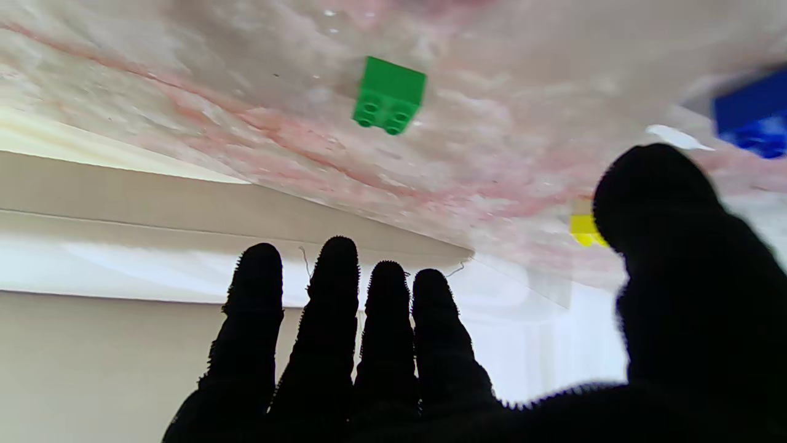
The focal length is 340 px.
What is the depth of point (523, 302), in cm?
62.3
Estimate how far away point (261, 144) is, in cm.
30.4
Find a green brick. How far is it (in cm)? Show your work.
Location: (391, 83)
Endpoints: (380, 126), (398, 66)
Apparent size = sqrt((398 - 380)^2 + (126 - 66)^2) = 63 px
Physical size ≈ 3.2 cm
Distance = focal length * physical size / apparent size = 340 * 3.2 / 63 = 17.3 cm
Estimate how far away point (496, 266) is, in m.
0.598
